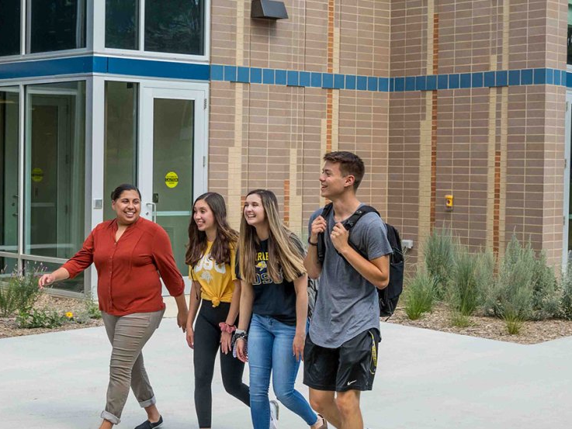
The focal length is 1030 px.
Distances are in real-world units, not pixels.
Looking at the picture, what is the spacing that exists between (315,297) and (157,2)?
8.01 m

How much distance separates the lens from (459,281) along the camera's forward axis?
40.7 ft

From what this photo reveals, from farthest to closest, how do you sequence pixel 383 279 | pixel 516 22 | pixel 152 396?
pixel 516 22
pixel 152 396
pixel 383 279

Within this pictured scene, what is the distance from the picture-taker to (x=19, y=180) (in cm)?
1400

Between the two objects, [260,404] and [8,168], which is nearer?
[260,404]

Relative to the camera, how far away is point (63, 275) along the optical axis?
259 inches

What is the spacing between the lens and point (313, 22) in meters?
15.0

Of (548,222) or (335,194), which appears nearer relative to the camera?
(335,194)

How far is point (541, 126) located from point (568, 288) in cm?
285

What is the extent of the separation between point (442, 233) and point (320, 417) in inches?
349

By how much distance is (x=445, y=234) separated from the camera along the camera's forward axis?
48.9 ft

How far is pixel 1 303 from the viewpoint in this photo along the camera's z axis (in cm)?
1156

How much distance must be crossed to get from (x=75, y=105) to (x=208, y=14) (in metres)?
2.19

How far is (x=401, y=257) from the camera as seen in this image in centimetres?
565

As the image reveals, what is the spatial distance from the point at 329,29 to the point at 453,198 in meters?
3.08

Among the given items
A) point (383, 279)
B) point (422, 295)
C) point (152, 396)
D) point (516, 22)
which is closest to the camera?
point (383, 279)

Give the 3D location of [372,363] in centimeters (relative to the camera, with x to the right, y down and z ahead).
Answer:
(48, 82, 565)

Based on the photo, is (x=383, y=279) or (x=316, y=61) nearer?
(x=383, y=279)

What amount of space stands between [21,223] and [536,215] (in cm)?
700

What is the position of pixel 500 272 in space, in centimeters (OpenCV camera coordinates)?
(257, 70, 1237)

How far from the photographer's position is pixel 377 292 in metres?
5.71

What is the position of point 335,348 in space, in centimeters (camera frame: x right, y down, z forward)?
(27, 73, 564)

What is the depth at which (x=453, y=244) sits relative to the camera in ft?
45.6
